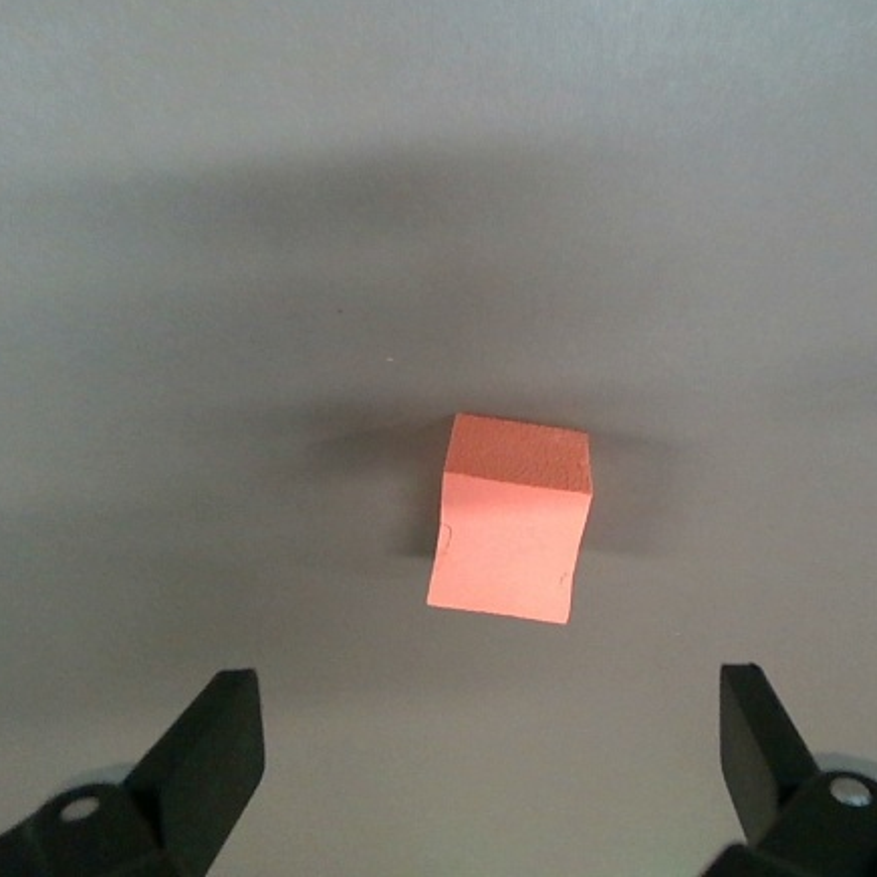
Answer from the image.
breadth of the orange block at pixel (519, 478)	5.5 centimeters.
